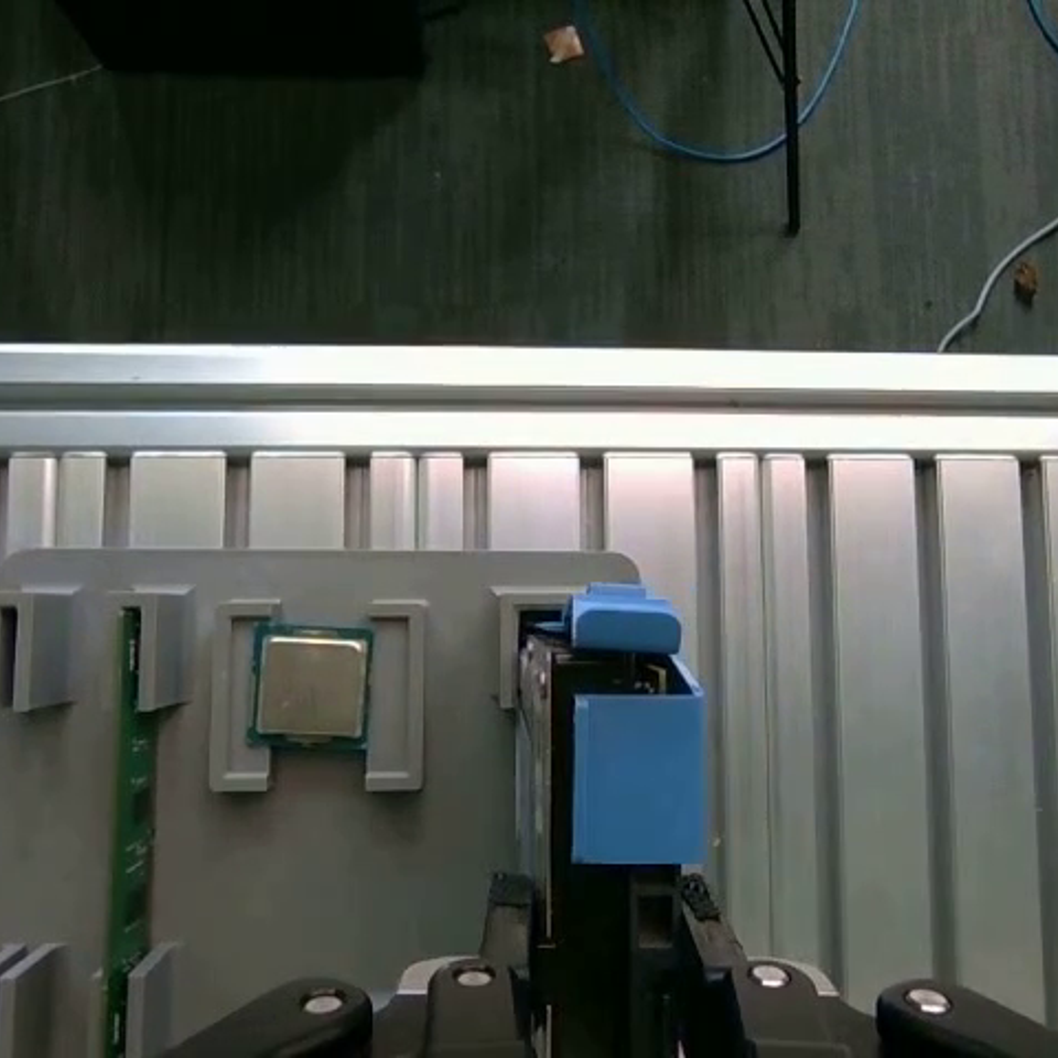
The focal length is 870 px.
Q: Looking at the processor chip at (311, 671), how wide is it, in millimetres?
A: Roughly 34 millimetres
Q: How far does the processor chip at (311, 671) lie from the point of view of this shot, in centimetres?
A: Roughly 26.6 centimetres
